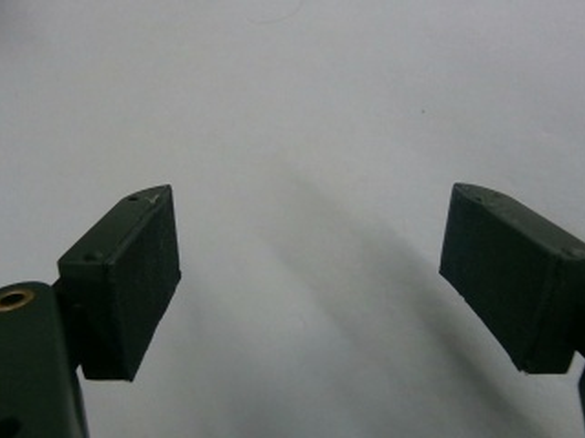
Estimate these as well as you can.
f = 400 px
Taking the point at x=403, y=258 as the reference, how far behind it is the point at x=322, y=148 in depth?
0.023 meters.

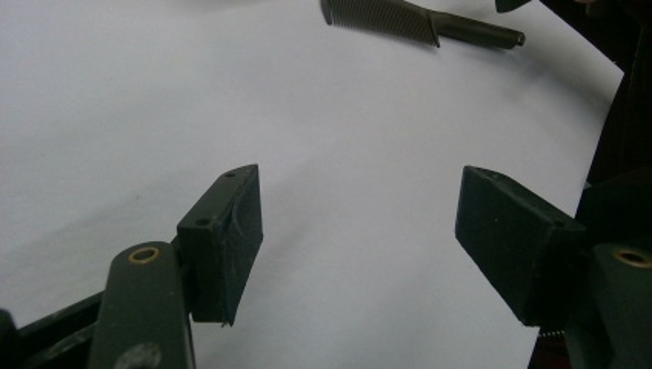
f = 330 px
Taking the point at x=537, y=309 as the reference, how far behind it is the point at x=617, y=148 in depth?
0.266 meters.

